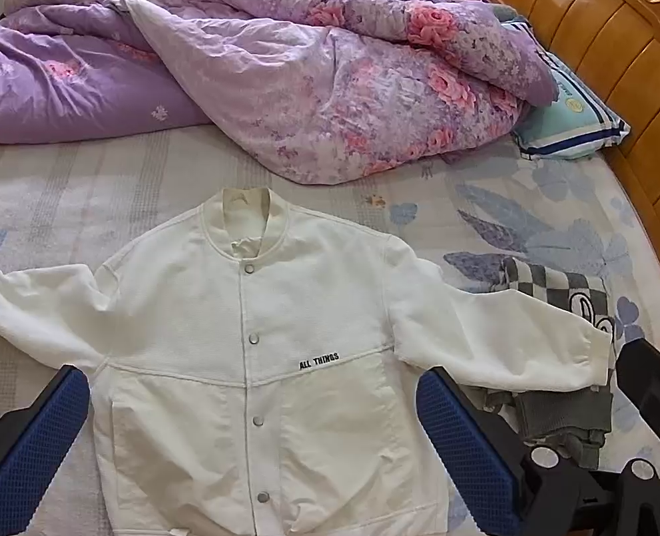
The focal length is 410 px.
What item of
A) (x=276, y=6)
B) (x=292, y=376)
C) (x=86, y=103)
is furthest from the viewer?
(x=276, y=6)

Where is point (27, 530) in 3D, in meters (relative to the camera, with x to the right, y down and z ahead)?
(-0.416, 0.400, 0.382)

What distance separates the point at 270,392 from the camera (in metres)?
0.562

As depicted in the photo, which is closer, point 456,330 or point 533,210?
point 456,330

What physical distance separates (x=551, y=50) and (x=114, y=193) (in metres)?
1.458

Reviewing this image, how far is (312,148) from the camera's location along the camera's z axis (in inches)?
30.21

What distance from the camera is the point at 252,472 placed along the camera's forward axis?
1.650 ft

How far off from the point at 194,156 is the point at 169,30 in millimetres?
302

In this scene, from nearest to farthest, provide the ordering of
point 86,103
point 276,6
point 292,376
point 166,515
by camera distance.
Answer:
point 166,515 → point 292,376 → point 86,103 → point 276,6

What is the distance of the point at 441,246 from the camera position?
0.766 metres

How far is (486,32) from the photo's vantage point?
0.735 meters

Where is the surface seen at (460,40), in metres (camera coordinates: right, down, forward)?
(0.301, -0.474, 0.750)

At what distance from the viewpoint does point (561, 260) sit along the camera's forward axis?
2.625ft

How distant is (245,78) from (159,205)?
0.311 m

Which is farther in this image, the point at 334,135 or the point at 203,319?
the point at 334,135

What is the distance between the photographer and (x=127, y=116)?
75.9 centimetres

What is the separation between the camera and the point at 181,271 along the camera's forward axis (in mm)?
628

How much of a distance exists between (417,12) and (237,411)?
86.6 cm

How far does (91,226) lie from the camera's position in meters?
0.664

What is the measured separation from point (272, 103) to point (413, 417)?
63.5 cm

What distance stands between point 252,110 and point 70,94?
0.434 m

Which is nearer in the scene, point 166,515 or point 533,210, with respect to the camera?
point 166,515

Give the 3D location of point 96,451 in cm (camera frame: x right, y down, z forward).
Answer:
(-31.7, 26.7, 46.6)
